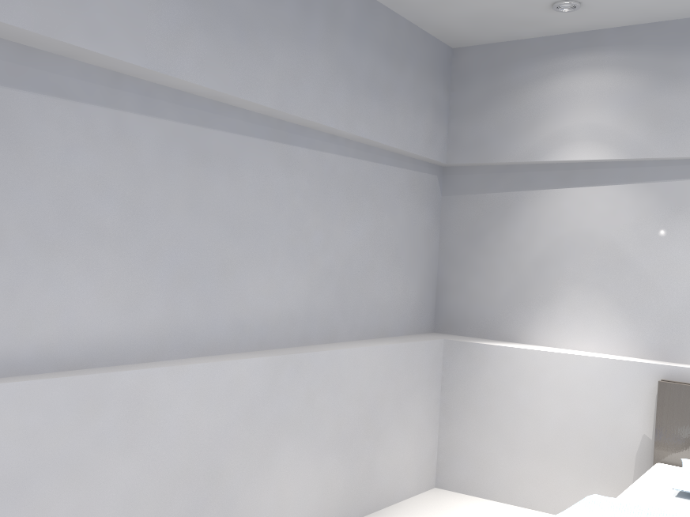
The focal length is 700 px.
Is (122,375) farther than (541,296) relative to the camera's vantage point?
No

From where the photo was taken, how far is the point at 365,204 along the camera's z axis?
12.9 feet

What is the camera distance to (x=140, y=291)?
9.01 ft

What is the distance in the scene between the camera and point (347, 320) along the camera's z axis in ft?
12.6

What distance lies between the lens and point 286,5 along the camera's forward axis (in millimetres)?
3138

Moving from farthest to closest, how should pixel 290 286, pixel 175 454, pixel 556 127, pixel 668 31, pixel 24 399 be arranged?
pixel 556 127 → pixel 668 31 → pixel 290 286 → pixel 175 454 → pixel 24 399

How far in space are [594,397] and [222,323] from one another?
209cm

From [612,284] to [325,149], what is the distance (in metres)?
1.80

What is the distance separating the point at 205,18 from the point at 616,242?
2.56m

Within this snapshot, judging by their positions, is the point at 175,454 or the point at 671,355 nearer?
the point at 175,454

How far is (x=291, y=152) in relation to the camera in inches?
134

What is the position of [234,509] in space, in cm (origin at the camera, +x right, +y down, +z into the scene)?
(-47, 107, 303)

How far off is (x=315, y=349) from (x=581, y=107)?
2.08 m

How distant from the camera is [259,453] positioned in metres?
3.13

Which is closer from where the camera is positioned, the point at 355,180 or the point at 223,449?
the point at 223,449

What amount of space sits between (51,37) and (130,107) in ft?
1.55

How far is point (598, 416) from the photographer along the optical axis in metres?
3.81

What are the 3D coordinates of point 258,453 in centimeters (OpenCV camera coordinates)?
(-38, 86, 312)

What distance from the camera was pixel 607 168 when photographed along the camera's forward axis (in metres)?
3.99

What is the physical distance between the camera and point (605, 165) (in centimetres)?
399

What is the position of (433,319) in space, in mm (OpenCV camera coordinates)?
(584, 403, 4618)

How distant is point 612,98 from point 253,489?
111 inches

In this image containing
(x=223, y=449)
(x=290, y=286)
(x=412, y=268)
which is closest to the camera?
(x=223, y=449)
